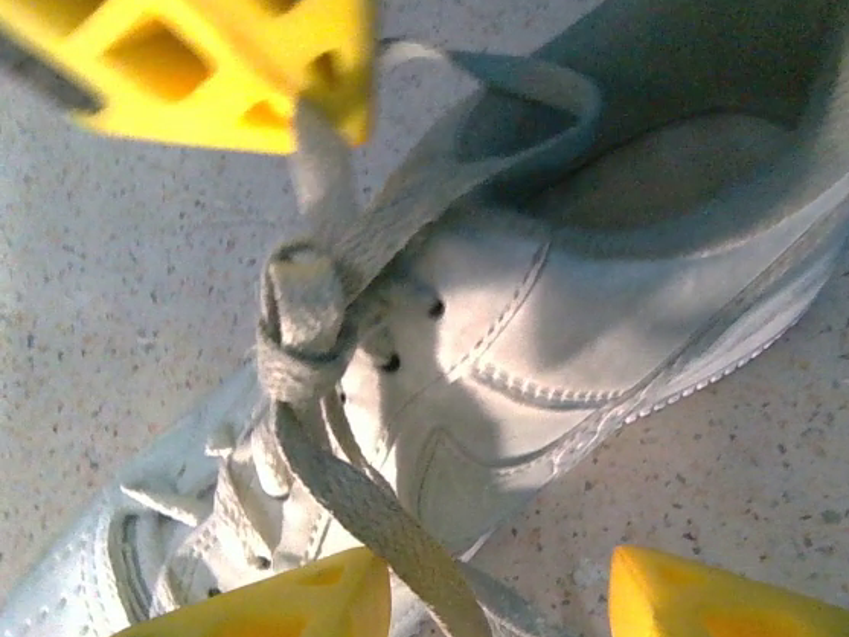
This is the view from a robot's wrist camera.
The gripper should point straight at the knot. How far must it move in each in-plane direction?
1.0 inches to the left and 1.5 inches up.
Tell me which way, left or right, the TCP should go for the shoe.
Right.
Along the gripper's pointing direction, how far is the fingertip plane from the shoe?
Approx. 1.1 inches.
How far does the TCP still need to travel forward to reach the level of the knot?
Approx. 0.2 inches.
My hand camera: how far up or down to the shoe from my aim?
1.7 inches up.
